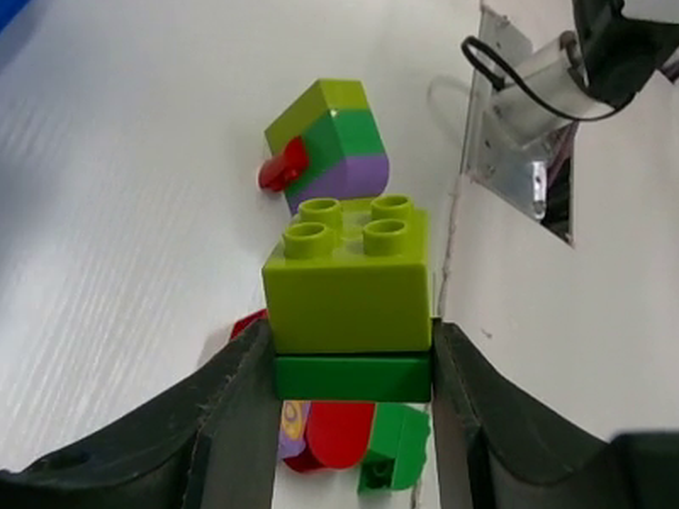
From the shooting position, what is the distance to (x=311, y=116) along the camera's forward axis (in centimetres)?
38.1

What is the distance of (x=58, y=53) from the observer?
35.8cm

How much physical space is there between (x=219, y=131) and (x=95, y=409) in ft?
0.57

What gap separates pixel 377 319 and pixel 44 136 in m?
0.27

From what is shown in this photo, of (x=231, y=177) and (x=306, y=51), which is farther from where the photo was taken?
(x=306, y=51)

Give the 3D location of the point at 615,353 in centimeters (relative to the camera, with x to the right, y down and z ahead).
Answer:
(23.2, 8.4, 54.3)

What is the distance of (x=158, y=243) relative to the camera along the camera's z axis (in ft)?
1.16

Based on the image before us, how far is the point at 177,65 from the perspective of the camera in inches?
15.67

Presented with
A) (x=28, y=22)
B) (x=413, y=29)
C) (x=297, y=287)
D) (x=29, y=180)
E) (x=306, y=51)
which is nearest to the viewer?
(x=297, y=287)

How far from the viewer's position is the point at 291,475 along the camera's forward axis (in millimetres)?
350

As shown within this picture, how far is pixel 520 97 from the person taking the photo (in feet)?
1.74

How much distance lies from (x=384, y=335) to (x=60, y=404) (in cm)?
22.1

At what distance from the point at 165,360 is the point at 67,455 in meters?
0.26

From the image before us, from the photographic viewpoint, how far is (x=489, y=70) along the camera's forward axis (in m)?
0.56

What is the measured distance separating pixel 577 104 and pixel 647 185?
22.8 cm

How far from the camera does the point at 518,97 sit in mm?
530

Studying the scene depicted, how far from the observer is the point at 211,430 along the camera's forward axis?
8.9 cm

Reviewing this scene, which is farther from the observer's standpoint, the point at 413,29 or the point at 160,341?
the point at 413,29

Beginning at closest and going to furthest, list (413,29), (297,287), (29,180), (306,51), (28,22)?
(297,287) → (29,180) → (28,22) → (306,51) → (413,29)

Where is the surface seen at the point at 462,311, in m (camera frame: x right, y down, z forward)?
(0.086, 0.039, 0.458)

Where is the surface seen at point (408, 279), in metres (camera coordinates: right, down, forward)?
(0.013, 0.005, 0.125)

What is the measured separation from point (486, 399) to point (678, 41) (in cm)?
43.3

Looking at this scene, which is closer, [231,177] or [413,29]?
[231,177]
